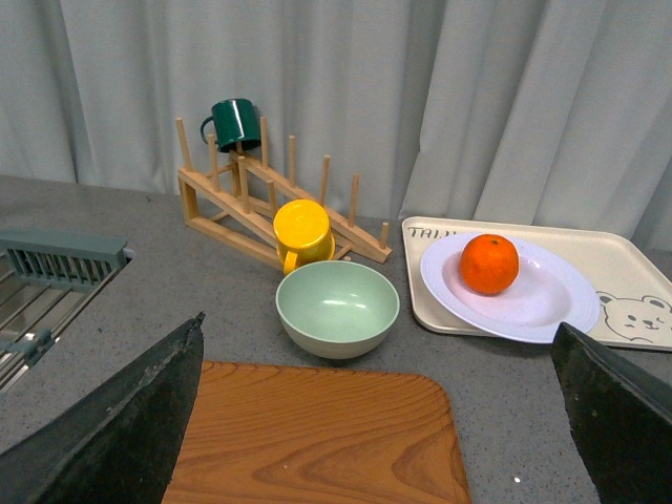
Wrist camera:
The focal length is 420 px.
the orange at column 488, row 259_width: 7.8 cm
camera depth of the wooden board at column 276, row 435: 37.3 cm
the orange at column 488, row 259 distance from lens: 53.0 cm
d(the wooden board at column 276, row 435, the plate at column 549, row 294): 42.2 cm
